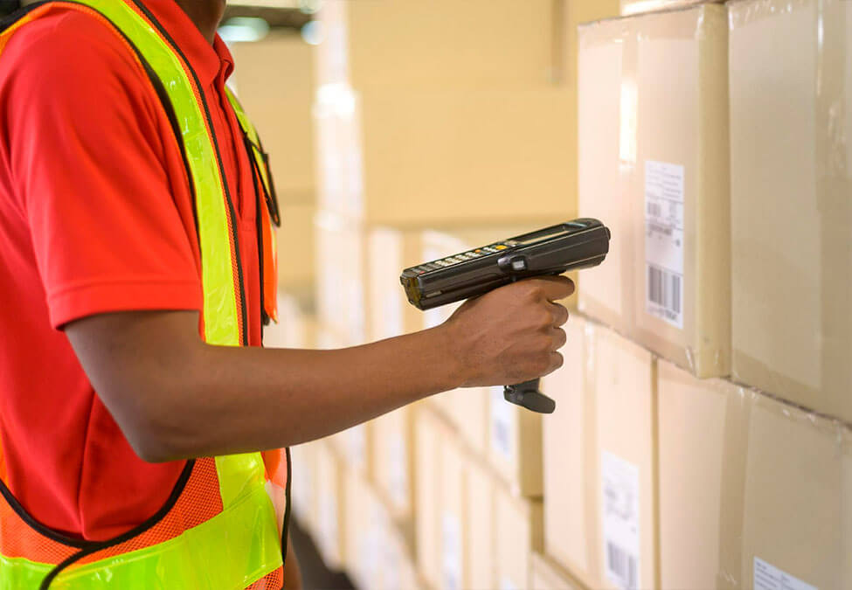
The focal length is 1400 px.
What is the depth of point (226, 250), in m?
1.165
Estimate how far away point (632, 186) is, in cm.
138.8
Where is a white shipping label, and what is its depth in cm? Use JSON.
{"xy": [664, 240], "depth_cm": 133.8}
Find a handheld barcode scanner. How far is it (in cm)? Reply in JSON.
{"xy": [506, 271], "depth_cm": 120.6}
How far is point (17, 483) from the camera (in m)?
1.198
